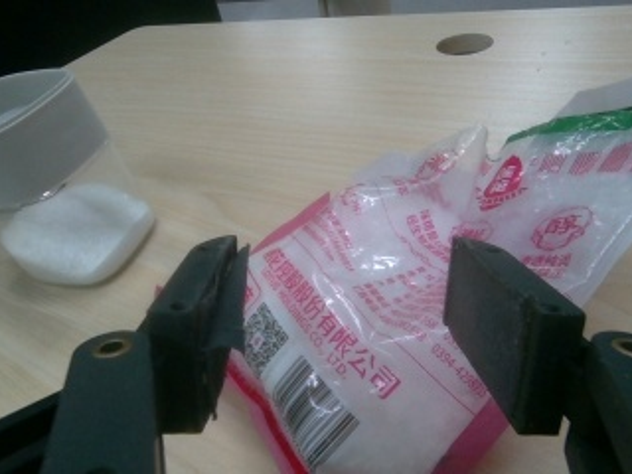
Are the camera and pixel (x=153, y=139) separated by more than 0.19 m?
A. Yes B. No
A. Yes

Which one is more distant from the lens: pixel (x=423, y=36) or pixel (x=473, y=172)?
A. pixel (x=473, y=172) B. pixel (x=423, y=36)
B. pixel (x=423, y=36)

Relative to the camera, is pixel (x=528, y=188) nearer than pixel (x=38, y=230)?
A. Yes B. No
A. Yes

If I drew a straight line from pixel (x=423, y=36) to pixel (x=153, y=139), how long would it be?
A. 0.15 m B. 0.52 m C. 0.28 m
C. 0.28 m

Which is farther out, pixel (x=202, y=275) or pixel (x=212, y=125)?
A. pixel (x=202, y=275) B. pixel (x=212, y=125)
B. pixel (x=212, y=125)

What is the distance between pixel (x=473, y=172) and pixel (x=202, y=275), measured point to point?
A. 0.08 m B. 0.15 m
B. 0.15 m

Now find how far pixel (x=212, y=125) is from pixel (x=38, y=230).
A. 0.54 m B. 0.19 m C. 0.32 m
B. 0.19 m

